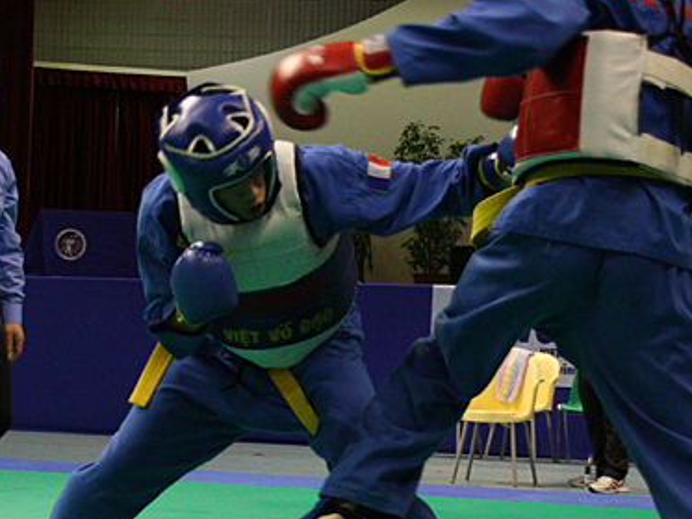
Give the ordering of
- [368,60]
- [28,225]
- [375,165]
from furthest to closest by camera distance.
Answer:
[28,225] → [375,165] → [368,60]

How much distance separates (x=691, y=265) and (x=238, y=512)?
14.6 feet

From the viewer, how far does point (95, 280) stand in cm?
1189

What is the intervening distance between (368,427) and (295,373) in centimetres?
56

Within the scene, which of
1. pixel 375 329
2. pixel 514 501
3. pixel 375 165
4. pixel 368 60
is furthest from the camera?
pixel 375 329

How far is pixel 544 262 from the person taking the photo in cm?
294

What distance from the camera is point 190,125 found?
10.3 feet

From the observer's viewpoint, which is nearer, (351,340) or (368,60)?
(368,60)

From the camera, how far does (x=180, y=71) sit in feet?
67.7

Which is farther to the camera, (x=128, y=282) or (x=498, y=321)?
(x=128, y=282)

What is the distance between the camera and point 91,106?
20.5 metres

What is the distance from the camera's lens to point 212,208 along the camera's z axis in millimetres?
3278

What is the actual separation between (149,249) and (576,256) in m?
1.12

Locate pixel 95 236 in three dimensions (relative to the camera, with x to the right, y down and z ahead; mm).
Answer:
(-2882, -265, 16438)

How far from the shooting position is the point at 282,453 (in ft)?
35.6

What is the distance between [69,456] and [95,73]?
11.4 m

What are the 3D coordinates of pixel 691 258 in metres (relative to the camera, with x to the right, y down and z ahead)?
(0.74, 0.00, 3.02)

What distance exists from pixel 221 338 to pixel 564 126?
3.53ft

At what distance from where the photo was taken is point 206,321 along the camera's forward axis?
3.27 m

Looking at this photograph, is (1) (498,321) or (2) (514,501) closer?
(1) (498,321)

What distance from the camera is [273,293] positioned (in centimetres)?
344

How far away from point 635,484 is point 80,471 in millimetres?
5992

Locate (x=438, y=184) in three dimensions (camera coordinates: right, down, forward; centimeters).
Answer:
(21, -17, 327)
